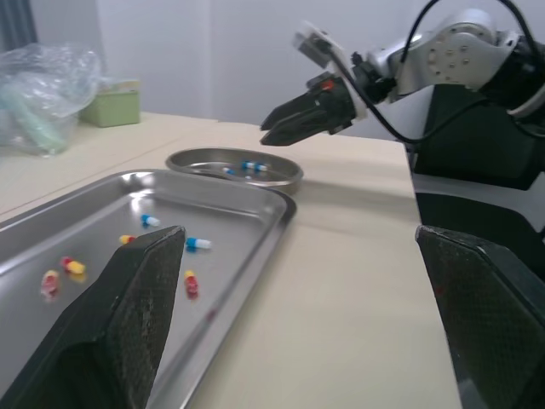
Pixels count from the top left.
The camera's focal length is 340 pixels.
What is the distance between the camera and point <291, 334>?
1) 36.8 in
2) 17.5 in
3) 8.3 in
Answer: 3
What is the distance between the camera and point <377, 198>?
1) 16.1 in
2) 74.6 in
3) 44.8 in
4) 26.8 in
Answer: 1
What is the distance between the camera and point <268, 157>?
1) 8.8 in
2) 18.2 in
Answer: 2
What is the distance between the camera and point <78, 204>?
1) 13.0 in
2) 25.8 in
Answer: 1
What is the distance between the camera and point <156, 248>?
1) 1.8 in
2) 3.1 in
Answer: 2
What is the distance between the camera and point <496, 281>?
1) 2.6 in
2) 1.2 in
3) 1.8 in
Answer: 1
